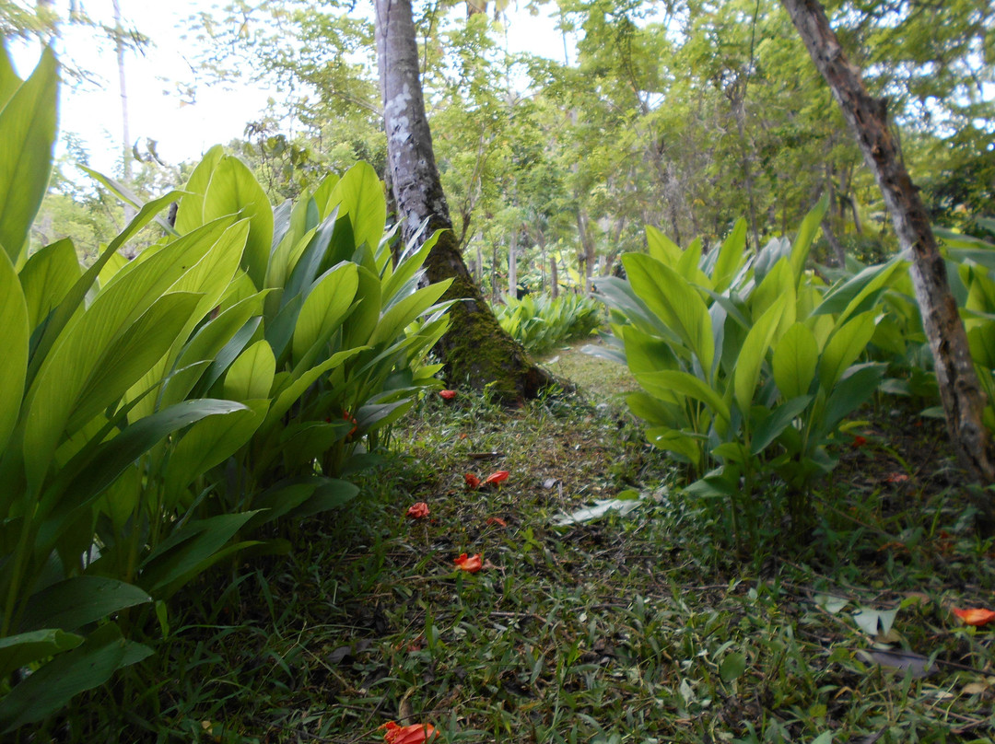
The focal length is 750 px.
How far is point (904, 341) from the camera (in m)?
3.102
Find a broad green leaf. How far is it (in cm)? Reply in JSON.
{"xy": [113, 463], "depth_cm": 129.6}
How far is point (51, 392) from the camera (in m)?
1.176
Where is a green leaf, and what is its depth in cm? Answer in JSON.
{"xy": [78, 603], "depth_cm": 126.9}
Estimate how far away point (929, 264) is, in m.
2.262
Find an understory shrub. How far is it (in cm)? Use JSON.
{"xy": [746, 368], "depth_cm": 207.3}
